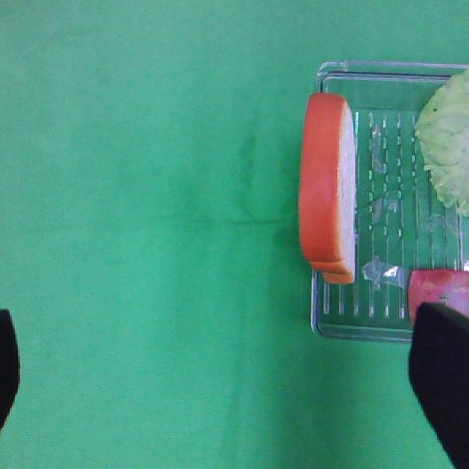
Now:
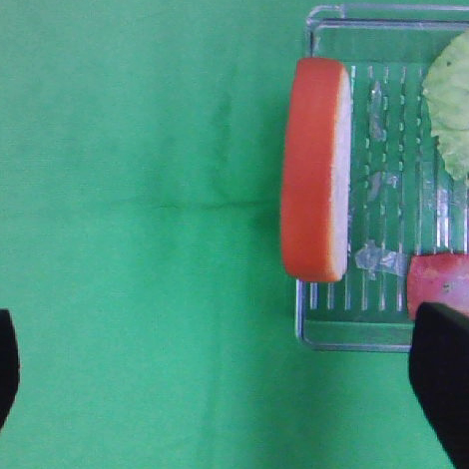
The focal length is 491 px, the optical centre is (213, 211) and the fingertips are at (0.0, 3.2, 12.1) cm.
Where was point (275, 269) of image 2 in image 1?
[292, 279]
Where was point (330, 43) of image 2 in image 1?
[337, 92]
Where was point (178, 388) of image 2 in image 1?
[207, 379]
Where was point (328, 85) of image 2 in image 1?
[334, 112]
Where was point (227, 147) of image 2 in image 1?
[251, 174]
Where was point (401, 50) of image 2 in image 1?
[396, 100]
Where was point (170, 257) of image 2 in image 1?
[202, 265]
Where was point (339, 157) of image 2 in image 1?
[344, 166]
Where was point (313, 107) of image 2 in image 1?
[322, 128]
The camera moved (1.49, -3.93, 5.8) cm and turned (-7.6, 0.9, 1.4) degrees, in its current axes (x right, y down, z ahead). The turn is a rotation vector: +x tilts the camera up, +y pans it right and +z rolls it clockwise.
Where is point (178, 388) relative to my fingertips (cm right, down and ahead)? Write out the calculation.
Same point in image 1: (207, 379)
Lens distortion: small
With the camera's turn undone = (207, 379) rotated by (7.6, -0.9, -1.4) degrees = (203, 309)
Disparity in y = 309 - 388 = -79 px
Pixels from centre = 309 - 211 = 98 px
Depth = (focal length * move down - pixels from centre * move ahead) / disparity = (491 * (-3.93) - 98 * 5.8) / (-79) = (-1929.63 - 568.4) / (-79) = -2498.03 / (-79) = 31.6 cm
Right of the camera = (x - centre x) * depth / focal length = (178 - 213) * 31.6 / 491 = -2.3 cm
Down from the camera = (y - centre y) * depth / focal length = (388 - 211) * 31.6 / 491 = 11.4 cm
From the fingertips = (right, down, depth) - fingertips = (-2.3, 11.4, 31.6) - (0.0, 3.2, 12.1) = (-2.3, 8.2, 19.5) cm
Would closing now pinch that exact spot? no
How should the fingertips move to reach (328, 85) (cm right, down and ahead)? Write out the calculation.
Same point in image 1: (334, 112)
Lens distortion: small
With the camera's turn undone = (334, 112) rotated by (7.6, -0.9, -1.4) degrees = (327, 39)
Disparity in y = 39 - 85 = -46 px
Pixels from centre = 39 - 211 = -172 px
Depth = (focal length * move down - pixels from centre * move ahead) / disparity = (491 * (-3.93) - (-172) * 5.8) / (-46) = (-1929.63 - (-997.6)) / (-46) = -932.03 / (-46) = 20.3 cm
Right of the camera = (x - centre x) * depth / focal length = (328 - 213) * 20.3 / 491 = 4.8 cm
Down from the camera = (y - centre y) * depth / focal length = (85 - 211) * 20.3 / 491 = -5.2 cm
From the fingertips = (right, down, depth) - fingertips = (4.8, -5.2, 20.3) - (0.0, 3.2, 12.1) = (4.8, -8.4, 8.2) cm
Would closing now pinch that exact spot? no
